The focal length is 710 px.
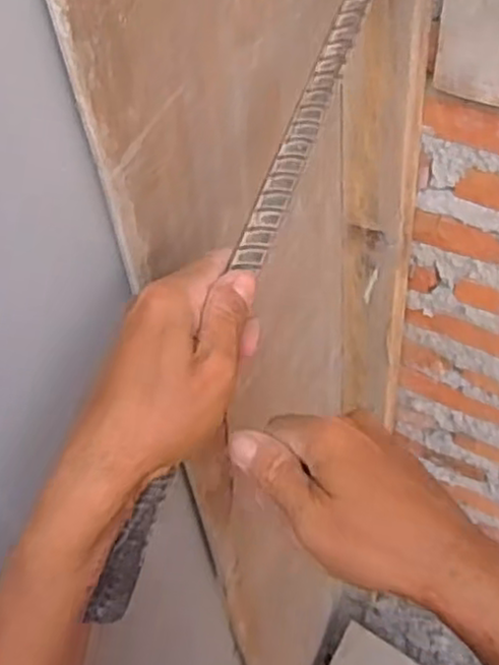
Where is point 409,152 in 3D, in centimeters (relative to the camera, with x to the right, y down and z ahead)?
(13.4, -15.3, 57.6)

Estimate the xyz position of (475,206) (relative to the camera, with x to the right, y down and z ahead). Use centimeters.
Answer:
(20.3, -11.5, 62.2)

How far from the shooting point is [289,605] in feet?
3.30

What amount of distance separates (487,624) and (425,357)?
0.51 meters

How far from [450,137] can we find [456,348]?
26.7 cm

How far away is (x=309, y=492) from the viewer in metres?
0.35

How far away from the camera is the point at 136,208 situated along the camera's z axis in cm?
37.3

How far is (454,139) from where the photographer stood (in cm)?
57.9

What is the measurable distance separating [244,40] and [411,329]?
460 mm

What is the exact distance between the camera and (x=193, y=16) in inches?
13.75

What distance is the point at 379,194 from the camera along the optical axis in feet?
2.03

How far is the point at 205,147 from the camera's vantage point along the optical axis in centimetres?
40.9

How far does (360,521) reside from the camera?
1.109 feet

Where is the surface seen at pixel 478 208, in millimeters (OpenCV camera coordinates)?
(206, -113, 623)

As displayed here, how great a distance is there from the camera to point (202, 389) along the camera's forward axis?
333 millimetres

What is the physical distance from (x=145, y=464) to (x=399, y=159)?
36.5 cm
